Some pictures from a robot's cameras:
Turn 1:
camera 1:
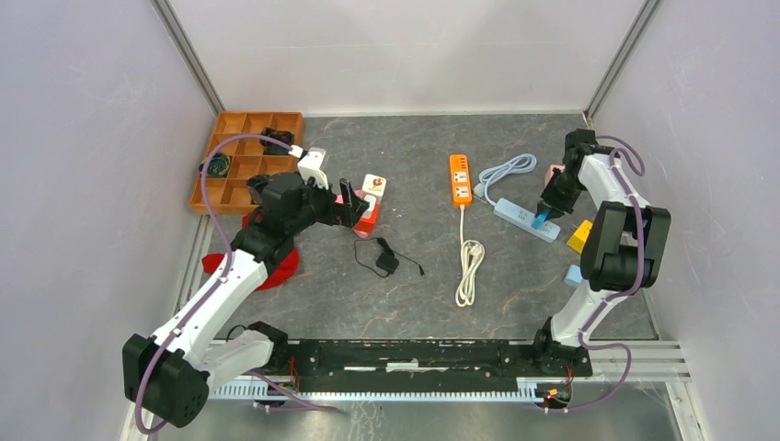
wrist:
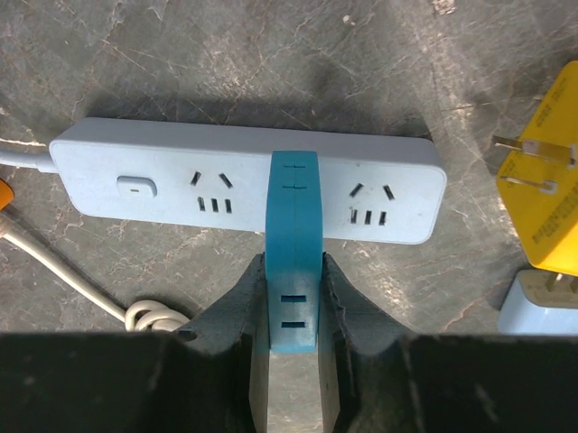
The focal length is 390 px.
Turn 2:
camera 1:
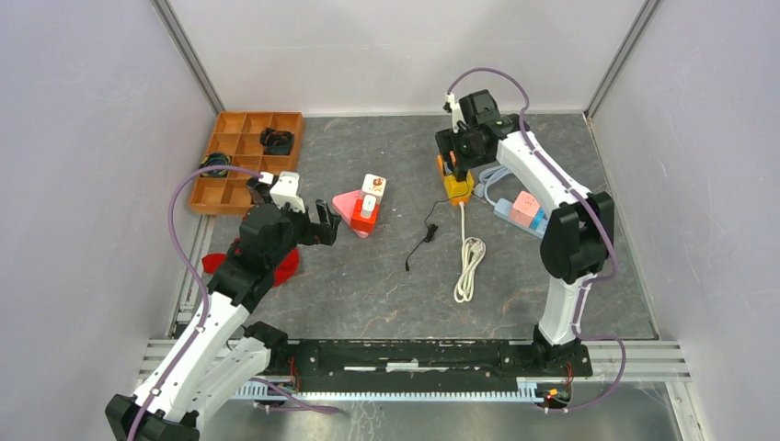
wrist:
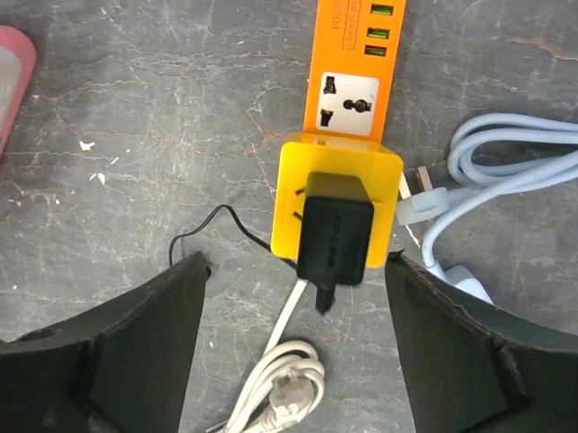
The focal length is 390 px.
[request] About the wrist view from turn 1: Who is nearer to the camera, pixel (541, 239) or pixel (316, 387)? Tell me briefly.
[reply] It looks like pixel (541, 239) is nearer.
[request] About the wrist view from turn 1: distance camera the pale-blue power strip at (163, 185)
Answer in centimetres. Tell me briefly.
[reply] 17.8 centimeters, roughly.
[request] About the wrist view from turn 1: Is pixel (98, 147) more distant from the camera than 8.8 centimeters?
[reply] Yep.
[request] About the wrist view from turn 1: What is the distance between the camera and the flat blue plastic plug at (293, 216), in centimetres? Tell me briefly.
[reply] Roughly 11.3 centimeters.
